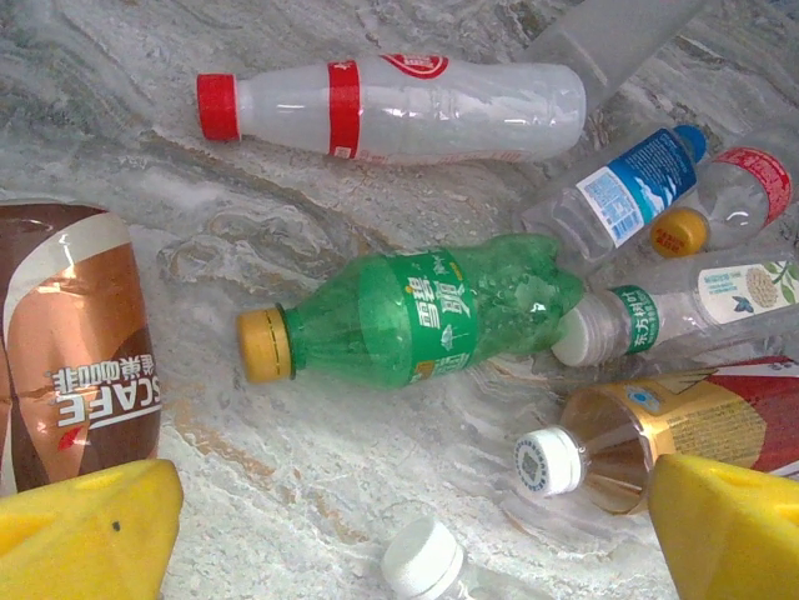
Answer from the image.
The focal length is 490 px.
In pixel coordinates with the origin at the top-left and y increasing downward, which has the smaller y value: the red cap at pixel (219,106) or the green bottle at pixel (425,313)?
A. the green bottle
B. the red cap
B.
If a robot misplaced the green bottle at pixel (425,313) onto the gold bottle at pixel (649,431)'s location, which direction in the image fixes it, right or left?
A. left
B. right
A.
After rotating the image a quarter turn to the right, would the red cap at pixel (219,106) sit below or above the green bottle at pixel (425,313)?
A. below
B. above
B.
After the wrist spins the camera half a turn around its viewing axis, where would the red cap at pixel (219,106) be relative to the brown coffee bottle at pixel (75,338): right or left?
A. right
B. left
B.
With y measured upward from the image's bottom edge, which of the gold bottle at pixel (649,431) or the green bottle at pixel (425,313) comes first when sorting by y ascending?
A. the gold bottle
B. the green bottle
A.
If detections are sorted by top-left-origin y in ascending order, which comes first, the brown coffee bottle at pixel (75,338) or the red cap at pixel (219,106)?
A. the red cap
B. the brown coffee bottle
A.
